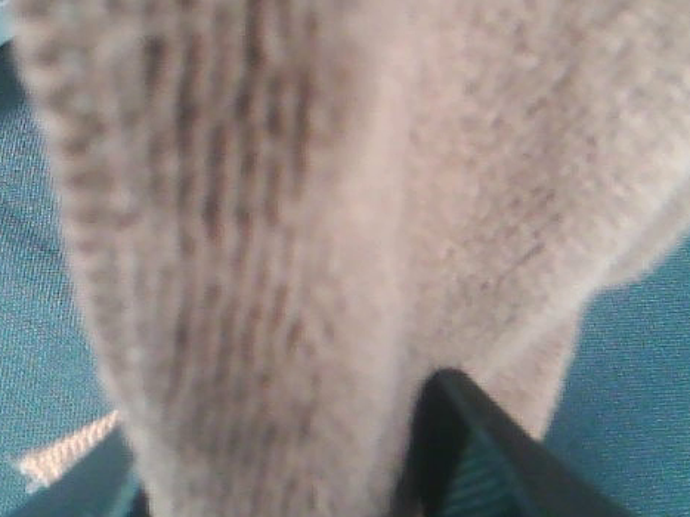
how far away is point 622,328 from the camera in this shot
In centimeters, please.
36.2 centimeters
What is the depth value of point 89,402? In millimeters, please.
323 millimeters
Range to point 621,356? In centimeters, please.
35.6 centimeters
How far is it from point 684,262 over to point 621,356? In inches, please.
2.6 inches
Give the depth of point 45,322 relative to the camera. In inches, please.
13.2 inches
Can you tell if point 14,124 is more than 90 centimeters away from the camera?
No
